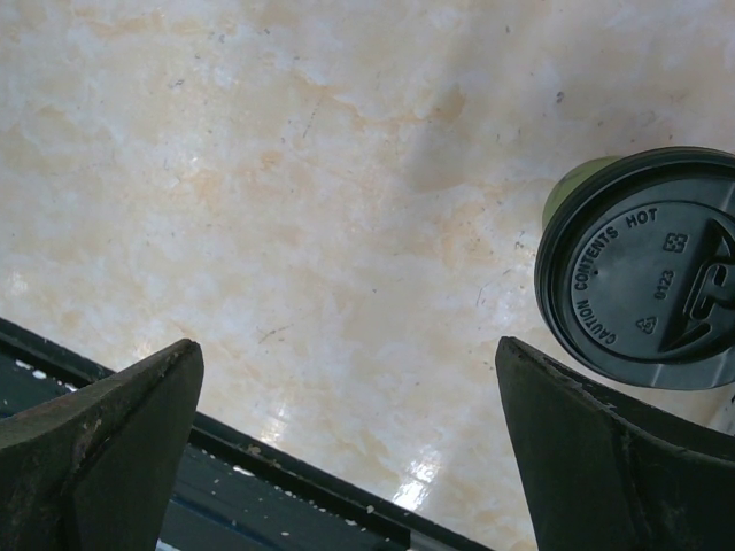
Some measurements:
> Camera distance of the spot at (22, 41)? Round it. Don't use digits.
Thirty-one centimetres.
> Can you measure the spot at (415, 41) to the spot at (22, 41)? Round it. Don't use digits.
Twenty-five centimetres.
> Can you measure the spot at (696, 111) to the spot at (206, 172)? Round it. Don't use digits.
Twenty-eight centimetres.
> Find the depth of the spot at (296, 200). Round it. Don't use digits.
Thirty-one centimetres.
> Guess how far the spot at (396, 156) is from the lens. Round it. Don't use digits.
Twenty-nine centimetres.
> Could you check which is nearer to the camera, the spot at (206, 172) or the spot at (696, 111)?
The spot at (696, 111).
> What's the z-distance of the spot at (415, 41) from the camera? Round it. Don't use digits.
Twenty-seven centimetres.
